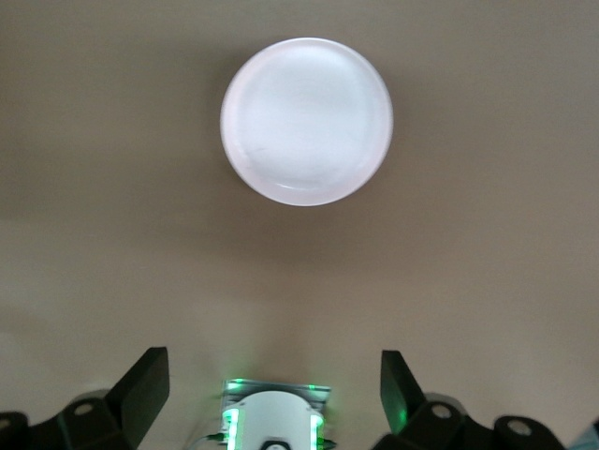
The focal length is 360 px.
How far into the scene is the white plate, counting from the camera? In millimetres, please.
404

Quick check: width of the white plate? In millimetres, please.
185

